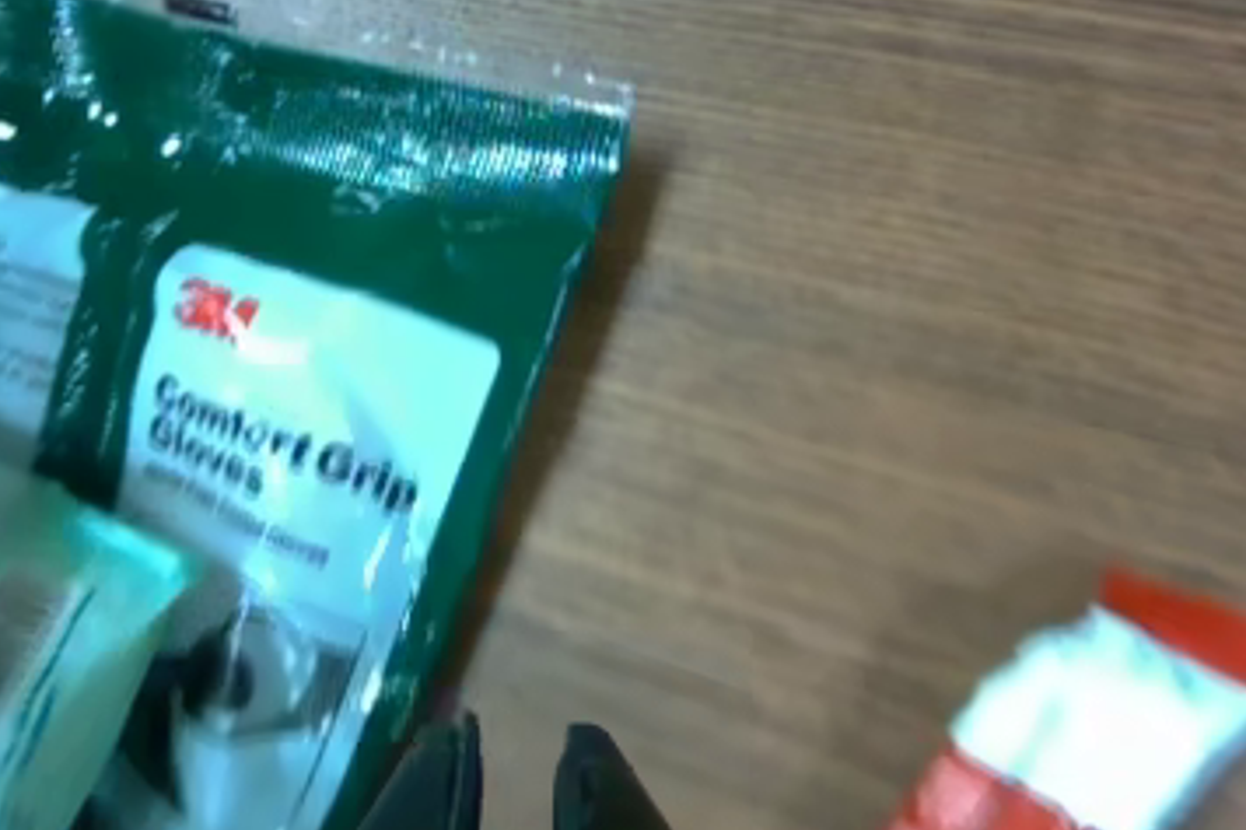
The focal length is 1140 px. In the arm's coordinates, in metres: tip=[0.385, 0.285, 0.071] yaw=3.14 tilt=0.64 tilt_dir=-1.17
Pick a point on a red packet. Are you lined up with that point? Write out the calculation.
Red packet: at (1104, 726)
Where the gripper would land if lowered vertically: (668, 672)
Gap right in the picture ≈ 0.058 m
Gap up in the picture ≈ -0.003 m
Picture right, in the arm's axes = (cos(yaw), sin(yaw)) = (cos(3.14), sin(3.14)) = (-1.000, 0.002)
Picture up, in the arm's axes = (-sin(yaw), cos(yaw)) = (-0.002, -1.000)
Move = gap right · picture right + gap up · picture up = 0.058 · (-1.000, 0.002) + (-0.003) · (-0.002, -1.000) = (-0.058, 0.003) m
Goal = tip + move = (0.385, 0.285) + (-0.058, 0.003) = (0.327, 0.288) m
Distance to move = √((-0.058)² + 0.003²) = 0.058 m
Lined up (within 0.02 m)? 0.058 ≥ 0.02, so no
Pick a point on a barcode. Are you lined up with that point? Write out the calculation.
Barcode: at (8, 625)
Where the gripper would land if lowered vertically: (668, 672)
Gap right in the picture ≈ -0.094 m
Gap up in the picture ≈ 0.008 m
Picture right, in the arm's axes = (cos(yaw), sin(yaw)) = (cos(3.14), sin(3.14)) = (-1.000, 0.002)
Picture up, in the arm's axes = (-sin(yaw), cos(yaw)) = (-0.002, -1.000)
Move = gap right · picture right + gap up · picture up = -0.094 · (-1.000, 0.002) + 0.008 · (-0.002, -1.000) = (0.094, -0.008) m
Goal = tip + move = (0.385, 0.285) + (0.094, -0.008) = (0.479, 0.277) m
Distance to move = √(0.094² + (-0.008)²) = 0.094 m
Lined up (within 0.02 m)? 0.094 ≥ 0.02, so no
